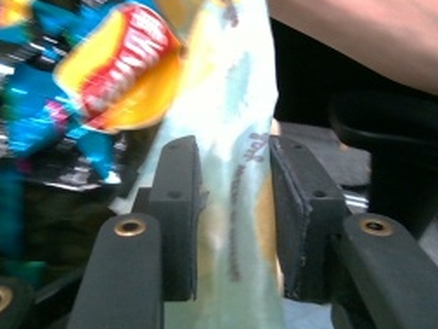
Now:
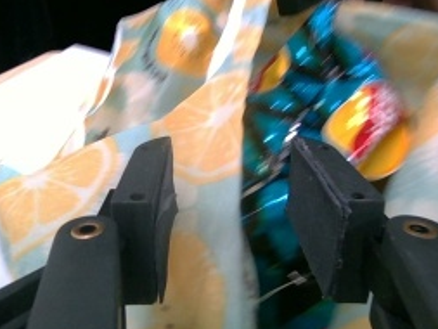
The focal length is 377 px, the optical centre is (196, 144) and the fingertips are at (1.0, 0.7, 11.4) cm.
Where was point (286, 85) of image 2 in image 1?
[30, 15]
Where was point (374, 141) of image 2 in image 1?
[120, 78]
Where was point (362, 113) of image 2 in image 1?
[110, 44]
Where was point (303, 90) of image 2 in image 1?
[48, 20]
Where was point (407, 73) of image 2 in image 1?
out of view
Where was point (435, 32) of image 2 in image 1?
out of view
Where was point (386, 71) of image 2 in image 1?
out of view
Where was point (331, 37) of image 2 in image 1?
out of view
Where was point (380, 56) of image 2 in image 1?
out of view
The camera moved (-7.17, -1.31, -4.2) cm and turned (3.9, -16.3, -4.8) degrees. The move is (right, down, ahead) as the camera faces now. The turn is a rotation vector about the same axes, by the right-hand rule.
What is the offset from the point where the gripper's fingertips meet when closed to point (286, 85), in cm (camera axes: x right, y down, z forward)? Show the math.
Match in image 1: (30, 15)
Lens distortion: small
With the camera's turn undone = (30, 15) rotated by (-3.9, 16.3, 4.8) degrees = (158, 44)
Disparity in x = 158 − 286 = -128 px
Pixels from centre = 158 − 196 = -38 px
Depth = (focal length × move right − pixels from centre × move ahead) / disparity = (377 × (-7.17) − (-38) × (-4.2)) / (-128) = (-2703.09 − 159.6) / (-128) = -2862.69 / (-128) = 22.4 cm
Right of the camera = (x − centre x) × depth / focal length = (286 − 196) × 22.4 / 377 = 5.3 cm
Down from the camera = (y − centre y) × depth / focal length = (85 − 144) × 22.4 / 377 = -3.5 cm
From the fingertips = (right, down, depth) − fingertips = (5.3, -3.5, 22.4) − (1.0, 0.7, 11.4) = (4.3, -4.2, 11.0) cm
If I closed now, would that point be between the fingertips? no
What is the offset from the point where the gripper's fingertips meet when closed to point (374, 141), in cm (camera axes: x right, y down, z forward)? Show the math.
Match in image 1: (120, 78)
Lens distortion: small
With the camera's turn undone = (120, 78) rotated by (-3.9, 16.3, 4.8) degrees = (233, 104)
Disparity in x = 233 − 374 = -141 px
Pixels from centre = 233 − 196 = 37 px
Depth = (focal length × move right − pixels from centre × move ahead) / disparity = (377 × (-7.17) − 37 × (-4.2)) / (-141) = (-2703.09 − (-155.4)) / (-141) = -2547.69 / (-141) = 18.1 cm
Right of the camera = (x − centre x) × depth / focal length = (374 − 196) × 18.1 / 377 = 8.5 cm
Down from the camera = (y − centre y) × depth / focal length = (141 − 144) × 18.1 / 377 = -0.1 cm
From the fingertips = (right, down, depth) − fingertips = (8.5, -0.1, 18.1) − (1.0, 0.7, 11.4) = (7.5, -0.8, 6.7) cm
If I closed now, would that point be between the fingertips? no
